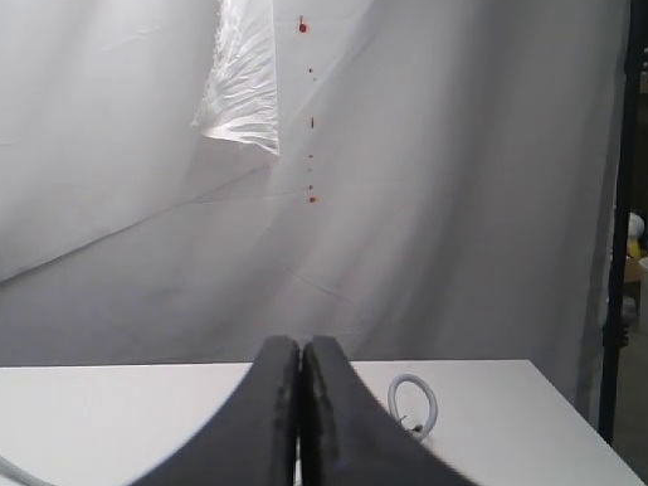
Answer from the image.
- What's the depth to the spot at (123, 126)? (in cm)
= 87.0
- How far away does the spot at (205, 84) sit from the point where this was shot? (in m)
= 0.870
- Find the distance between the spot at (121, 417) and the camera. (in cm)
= 58.3
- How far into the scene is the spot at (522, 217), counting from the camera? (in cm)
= 100.6
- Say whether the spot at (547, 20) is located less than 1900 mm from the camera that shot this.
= Yes
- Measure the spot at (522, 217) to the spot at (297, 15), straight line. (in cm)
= 46.8
